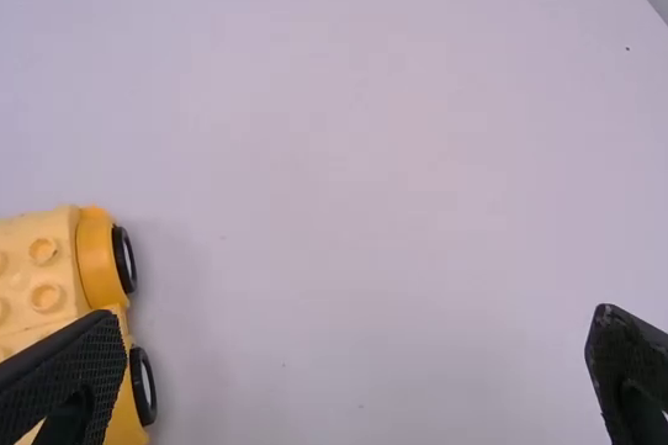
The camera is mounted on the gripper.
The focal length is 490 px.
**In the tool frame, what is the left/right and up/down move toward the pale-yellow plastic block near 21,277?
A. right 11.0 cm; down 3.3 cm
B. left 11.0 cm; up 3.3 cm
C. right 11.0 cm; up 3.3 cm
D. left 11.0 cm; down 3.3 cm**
D. left 11.0 cm; down 3.3 cm

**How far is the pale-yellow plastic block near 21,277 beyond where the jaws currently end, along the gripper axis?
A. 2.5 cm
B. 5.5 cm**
B. 5.5 cm

